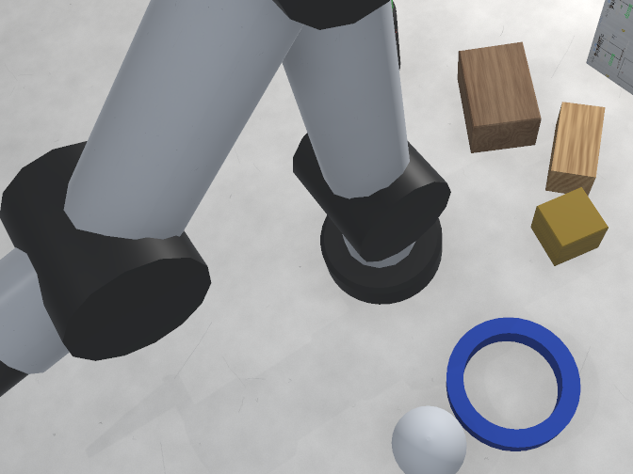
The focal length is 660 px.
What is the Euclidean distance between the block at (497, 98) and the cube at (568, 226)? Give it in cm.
14.0 cm
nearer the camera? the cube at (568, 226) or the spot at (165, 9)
the spot at (165, 9)
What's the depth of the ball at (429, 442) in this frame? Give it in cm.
47.5 cm
